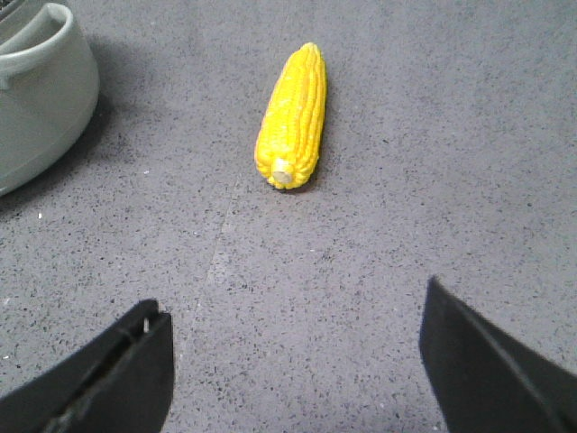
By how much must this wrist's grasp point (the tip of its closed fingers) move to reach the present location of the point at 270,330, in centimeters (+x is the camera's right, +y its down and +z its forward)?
(-1.3, 5.1, 17.9)

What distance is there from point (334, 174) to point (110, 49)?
303 mm

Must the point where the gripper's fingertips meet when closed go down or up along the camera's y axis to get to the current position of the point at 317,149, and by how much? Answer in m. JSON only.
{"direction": "up", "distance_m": 0.078}

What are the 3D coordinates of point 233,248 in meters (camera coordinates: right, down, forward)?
(-0.040, 0.032, 0.335)

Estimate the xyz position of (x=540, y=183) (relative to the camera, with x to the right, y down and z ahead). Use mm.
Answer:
(209, -18, 367)

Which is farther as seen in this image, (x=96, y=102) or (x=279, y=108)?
(x=96, y=102)

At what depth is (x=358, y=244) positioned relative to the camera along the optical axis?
33.6cm

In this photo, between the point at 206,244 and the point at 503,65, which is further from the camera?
the point at 503,65

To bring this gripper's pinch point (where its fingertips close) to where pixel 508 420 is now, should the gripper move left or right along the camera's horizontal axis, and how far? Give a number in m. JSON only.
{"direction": "right", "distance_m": 0.034}

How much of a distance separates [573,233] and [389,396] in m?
0.193

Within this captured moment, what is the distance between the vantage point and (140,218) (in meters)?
0.354

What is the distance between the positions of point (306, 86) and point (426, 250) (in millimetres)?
170

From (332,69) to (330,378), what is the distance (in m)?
0.317

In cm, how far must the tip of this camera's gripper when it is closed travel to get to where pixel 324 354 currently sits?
18.1

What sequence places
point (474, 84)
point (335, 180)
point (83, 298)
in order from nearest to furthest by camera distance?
point (83, 298), point (335, 180), point (474, 84)

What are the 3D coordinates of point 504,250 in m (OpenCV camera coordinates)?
(0.161, 0.033, 0.330)

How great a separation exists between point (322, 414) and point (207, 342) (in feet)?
0.278

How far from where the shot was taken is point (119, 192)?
370 mm

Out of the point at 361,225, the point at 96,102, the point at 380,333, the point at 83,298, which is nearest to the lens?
the point at 380,333

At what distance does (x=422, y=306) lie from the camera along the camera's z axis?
0.998 feet

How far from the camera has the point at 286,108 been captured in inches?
14.21

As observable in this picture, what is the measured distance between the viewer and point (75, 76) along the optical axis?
13.94 inches

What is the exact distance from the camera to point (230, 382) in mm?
277

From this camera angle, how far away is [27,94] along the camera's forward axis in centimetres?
31.6

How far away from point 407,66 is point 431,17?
104 mm

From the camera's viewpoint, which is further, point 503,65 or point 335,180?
point 503,65

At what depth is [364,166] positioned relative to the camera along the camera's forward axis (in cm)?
38.4
